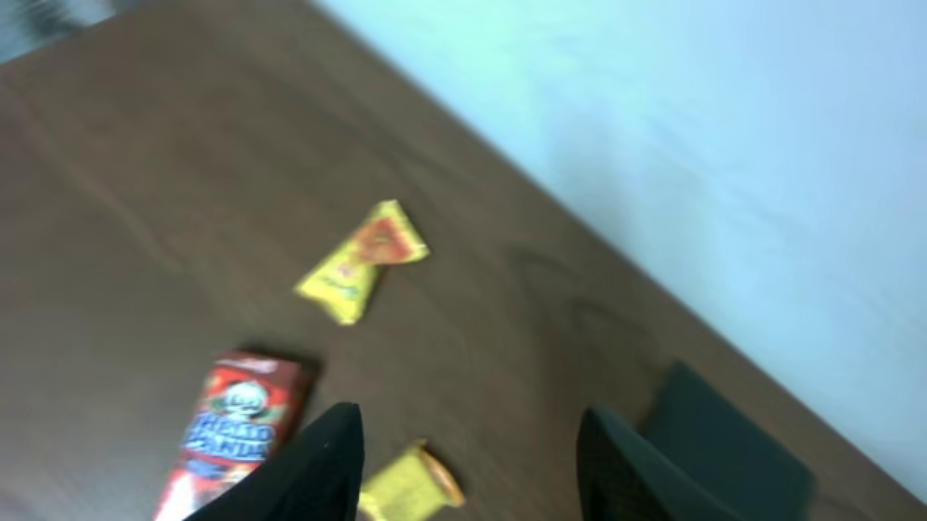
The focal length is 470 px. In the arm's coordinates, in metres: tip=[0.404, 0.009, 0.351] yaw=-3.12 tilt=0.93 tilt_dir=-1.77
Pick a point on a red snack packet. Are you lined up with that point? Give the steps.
Red snack packet: at (249, 405)
Spot straight below the gripper: (348, 467)
Error right in the image ≈ -0.083 m
Error up in the image ≈ 0.042 m
Image right, in the arm's axes = (cos(yaw), sin(yaw)) = (cos(-3.12), sin(-3.12)) = (-1.000, -0.022)
Image up, in the arm's axes = (-sin(yaw), cos(yaw)) = (0.022, -1.000)
Move = error right × image right + error up × image up = -0.083 × (-1.000, -0.022) + 0.042 × (0.022, -1.000) = (0.084, -0.040) m
Target = tip + move = (0.404, 0.009) + (0.084, -0.040) = (0.488, -0.031) m
Distance to move = √(0.084² + (-0.040)²) = 0.093 m
Lined up (within 0.02 m)? 0.093 ≥ 0.02, so no
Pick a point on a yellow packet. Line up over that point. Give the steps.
Yellow packet: at (384, 243)
Spot straight below the gripper: (348, 467)
Error right in the image ≈ 0.010 m
Error up in the image ≈ 0.202 m
Image right, in the arm's axes = (cos(yaw), sin(yaw)) = (cos(-3.12), sin(-3.12)) = (-1.000, -0.022)
Image up, in the arm's axes = (-sin(yaw), cos(yaw)) = (0.022, -1.000)
Move = error right × image right + error up × image up = 0.010 × (-1.000, -0.022) + 0.202 × (0.022, -1.000) = (-0.006, -0.202) m
Target = tip + move = (0.404, 0.009) + (-0.006, -0.202) = (0.398, -0.193) m
Distance to move = √((-0.006)² + (-0.202)²) = 0.202 m
Lined up before the move (within 0.02 m)? 0.202 ≥ 0.02, so no
